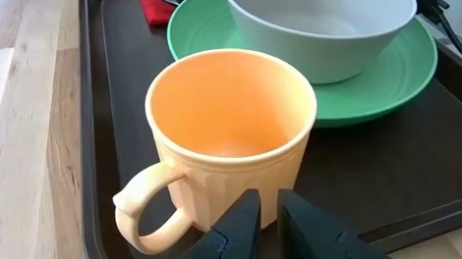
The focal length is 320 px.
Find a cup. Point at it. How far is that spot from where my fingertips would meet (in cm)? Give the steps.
Where the fingertips would meet: pixel (272, 206), depth ≈ 11.0 cm
Cup: pixel (231, 104), depth ≈ 21.0 cm
Forward = object depth - fingertip depth = 21.0 - 11.0 = 10.0 cm
Right of the fingertips ≈ -1.8 cm
Down from the fingertips ≈ -5.0 cm
Distance = √(forward² + right² + down²) = √(10.0² + (-1.8)² + (-5.0)²) = 11.3 cm
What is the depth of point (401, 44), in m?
0.32
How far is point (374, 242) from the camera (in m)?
0.19
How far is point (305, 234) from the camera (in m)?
0.07
